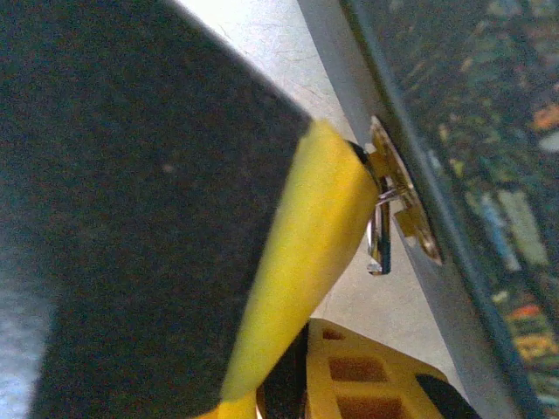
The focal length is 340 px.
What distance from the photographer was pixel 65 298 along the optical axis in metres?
0.04

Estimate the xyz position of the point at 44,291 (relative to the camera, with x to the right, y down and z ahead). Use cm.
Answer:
(-2.3, 0.8, 3.4)

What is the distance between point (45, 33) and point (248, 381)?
0.171 feet

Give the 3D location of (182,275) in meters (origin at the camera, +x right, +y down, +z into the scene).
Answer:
(-0.011, 0.008, 0.041)

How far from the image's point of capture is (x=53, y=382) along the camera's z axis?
3.6cm

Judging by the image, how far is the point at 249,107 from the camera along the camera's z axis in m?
0.04

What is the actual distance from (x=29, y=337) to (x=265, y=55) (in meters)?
0.11

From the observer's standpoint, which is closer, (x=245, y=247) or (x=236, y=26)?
(x=245, y=247)

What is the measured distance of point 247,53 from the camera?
12.0 cm

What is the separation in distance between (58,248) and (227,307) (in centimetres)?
2.1

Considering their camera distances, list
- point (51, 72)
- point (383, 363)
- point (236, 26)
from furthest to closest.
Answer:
point (236, 26), point (383, 363), point (51, 72)

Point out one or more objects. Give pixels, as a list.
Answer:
- padlock [380, 236]
- brass hasp [395, 188]

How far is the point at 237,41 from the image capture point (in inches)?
4.76

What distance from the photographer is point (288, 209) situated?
46mm

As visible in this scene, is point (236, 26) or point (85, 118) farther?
point (236, 26)

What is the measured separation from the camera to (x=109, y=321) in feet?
0.12

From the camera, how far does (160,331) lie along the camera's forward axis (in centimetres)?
4.2
